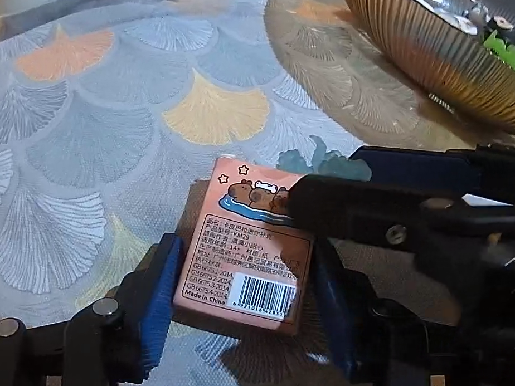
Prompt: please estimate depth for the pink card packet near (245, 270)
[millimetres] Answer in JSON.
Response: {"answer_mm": 102}

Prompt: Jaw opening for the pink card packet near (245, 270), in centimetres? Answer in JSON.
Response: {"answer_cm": 4}

